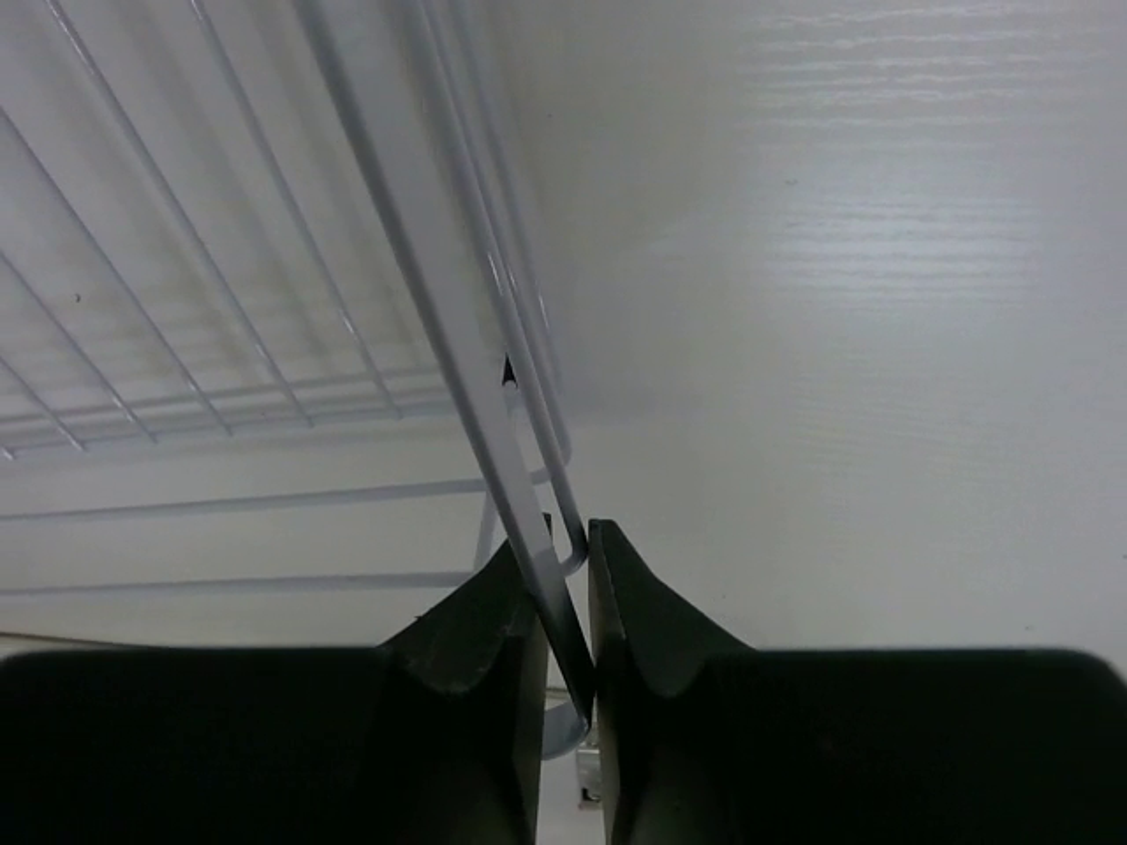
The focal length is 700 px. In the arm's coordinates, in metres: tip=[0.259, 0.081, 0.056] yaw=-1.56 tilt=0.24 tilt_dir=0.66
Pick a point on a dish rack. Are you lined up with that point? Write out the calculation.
Dish rack: pixel (409, 87)
Spot straight below the gripper: (600, 351)
Offset right in the image: about -0.039 m
Offset up in the image: about 0.076 m
Image right, in the arm's axes = (cos(yaw), sin(yaw)) = (cos(-1.56), sin(-1.56)) = (0.011, -1.000)
Image up, in the arm's axes = (-sin(yaw), cos(yaw)) = (1.000, 0.011)
Move = offset right * image right + offset up * image up = -0.039 * (0.011, -1.000) + 0.076 * (1.000, 0.011) = (0.076, 0.040) m
Goal = tip + move = (0.259, 0.081) + (0.076, 0.040) = (0.335, 0.121) m
Distance to move = sqrt(0.076^2 + 0.040^2) = 0.086 m
Lined up (within 0.02 m)? 0.086 >= 0.02, so no
